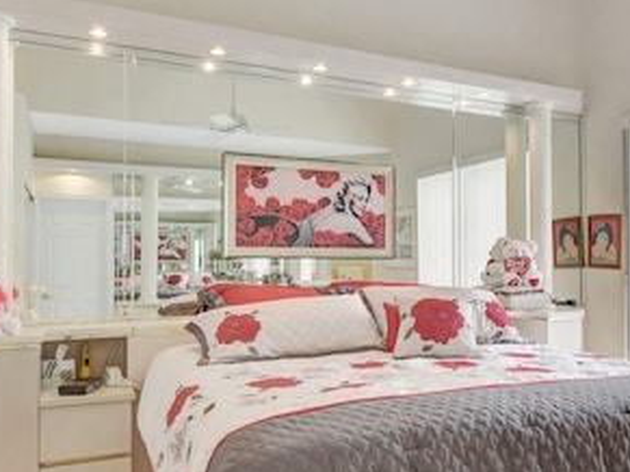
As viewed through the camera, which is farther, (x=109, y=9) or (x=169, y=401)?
(x=109, y=9)

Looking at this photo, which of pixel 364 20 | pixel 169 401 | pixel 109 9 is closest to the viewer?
pixel 169 401

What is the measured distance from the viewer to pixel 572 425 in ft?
6.07

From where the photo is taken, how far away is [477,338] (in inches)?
126

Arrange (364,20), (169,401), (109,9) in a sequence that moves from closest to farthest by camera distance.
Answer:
(169,401) < (109,9) < (364,20)

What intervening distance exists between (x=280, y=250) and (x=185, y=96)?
96 cm

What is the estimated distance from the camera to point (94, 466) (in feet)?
9.94

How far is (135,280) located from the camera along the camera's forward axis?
11.8 ft

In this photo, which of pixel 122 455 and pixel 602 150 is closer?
pixel 122 455

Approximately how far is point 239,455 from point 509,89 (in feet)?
11.1

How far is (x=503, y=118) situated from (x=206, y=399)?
123 inches

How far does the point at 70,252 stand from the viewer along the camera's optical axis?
3.54 meters

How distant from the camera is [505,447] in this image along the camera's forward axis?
176cm

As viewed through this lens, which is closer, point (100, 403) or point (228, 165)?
point (100, 403)

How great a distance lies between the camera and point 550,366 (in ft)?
8.19

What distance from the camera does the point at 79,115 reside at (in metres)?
3.59

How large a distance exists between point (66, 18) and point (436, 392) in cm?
248

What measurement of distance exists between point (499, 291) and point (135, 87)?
235 centimetres

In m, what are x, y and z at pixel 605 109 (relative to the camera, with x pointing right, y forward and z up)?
(2.03, 4.50, 0.89)

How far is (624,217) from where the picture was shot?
429 centimetres

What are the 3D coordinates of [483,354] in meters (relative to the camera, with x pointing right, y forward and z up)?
(0.76, 2.90, -0.53)

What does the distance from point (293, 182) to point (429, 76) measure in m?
1.06

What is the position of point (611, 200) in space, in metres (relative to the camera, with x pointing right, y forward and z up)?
(2.05, 4.42, 0.25)
